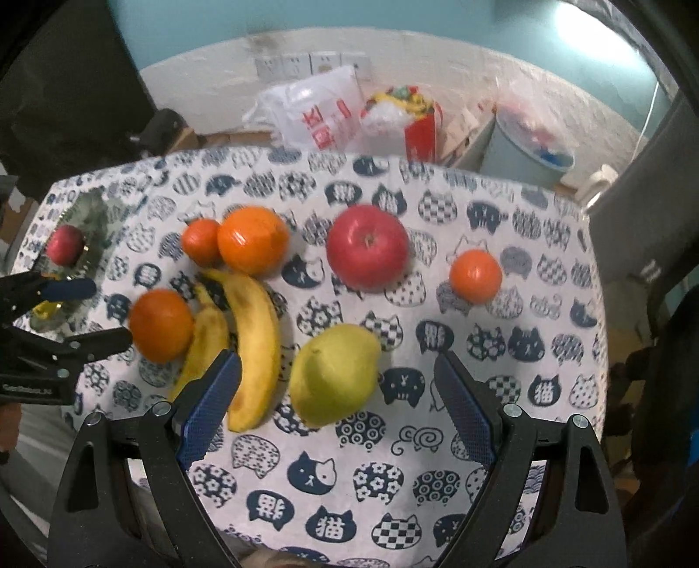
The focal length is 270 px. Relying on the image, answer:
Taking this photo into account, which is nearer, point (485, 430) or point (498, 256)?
point (485, 430)

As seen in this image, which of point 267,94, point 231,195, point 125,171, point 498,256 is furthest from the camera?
point 267,94

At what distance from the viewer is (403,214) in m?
0.265

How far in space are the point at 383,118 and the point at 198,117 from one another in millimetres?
744

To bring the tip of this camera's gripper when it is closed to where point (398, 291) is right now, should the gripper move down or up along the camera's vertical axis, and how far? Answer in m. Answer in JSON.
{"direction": "up", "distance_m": 0.028}

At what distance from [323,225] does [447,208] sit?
128 millimetres

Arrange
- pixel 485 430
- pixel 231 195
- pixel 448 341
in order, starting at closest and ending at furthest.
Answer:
pixel 485 430, pixel 448 341, pixel 231 195

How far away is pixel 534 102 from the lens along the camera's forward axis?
380mm

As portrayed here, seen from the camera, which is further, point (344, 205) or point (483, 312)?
point (344, 205)

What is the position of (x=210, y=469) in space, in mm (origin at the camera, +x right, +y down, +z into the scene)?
(-109, 159, 171)

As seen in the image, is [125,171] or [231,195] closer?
[231,195]

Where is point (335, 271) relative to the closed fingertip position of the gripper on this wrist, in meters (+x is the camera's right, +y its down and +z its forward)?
(-0.003, -0.045, 0.094)

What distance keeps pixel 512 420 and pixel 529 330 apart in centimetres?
19.6

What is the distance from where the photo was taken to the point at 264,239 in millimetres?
217

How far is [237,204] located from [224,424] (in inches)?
8.98

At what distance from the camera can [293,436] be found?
192mm

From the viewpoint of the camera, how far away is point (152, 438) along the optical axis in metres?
0.054

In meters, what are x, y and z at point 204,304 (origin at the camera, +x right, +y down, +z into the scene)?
(-0.123, 0.020, 0.226)

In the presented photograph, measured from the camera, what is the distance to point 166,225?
268 millimetres

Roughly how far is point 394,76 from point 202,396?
0.796 meters

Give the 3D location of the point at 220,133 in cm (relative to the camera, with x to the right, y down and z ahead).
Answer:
(-45.1, -57.7, 85.3)

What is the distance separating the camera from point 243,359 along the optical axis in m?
0.195

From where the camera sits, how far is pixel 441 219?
252mm

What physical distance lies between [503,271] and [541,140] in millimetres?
454

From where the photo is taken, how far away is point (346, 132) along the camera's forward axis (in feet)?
2.118

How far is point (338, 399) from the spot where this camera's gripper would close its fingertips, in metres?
0.050

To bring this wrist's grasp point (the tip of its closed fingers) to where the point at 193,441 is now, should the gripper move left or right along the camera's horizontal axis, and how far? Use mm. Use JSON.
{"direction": "left", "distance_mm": 45}
